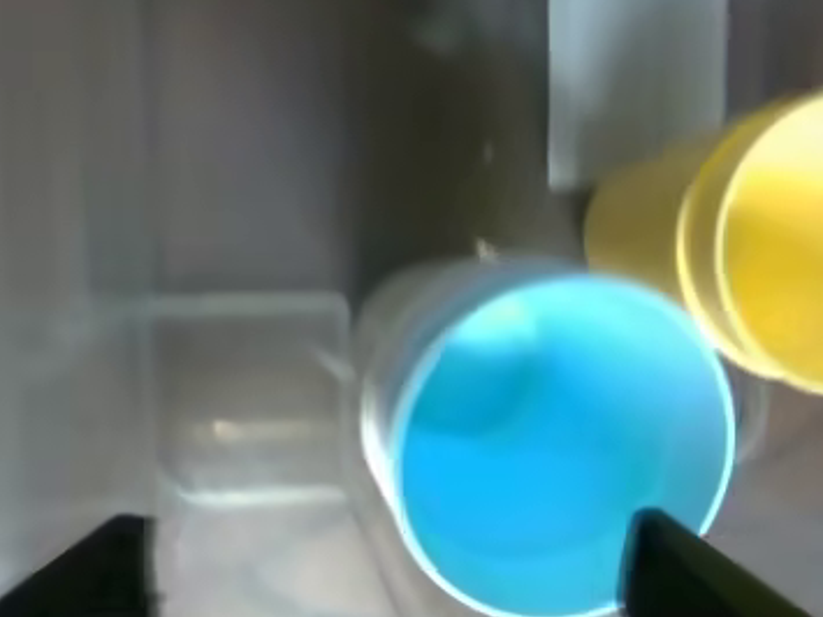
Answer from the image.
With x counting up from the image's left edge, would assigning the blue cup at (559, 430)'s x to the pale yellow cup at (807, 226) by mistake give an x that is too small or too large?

too small

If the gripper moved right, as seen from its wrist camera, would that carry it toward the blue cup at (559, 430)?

yes

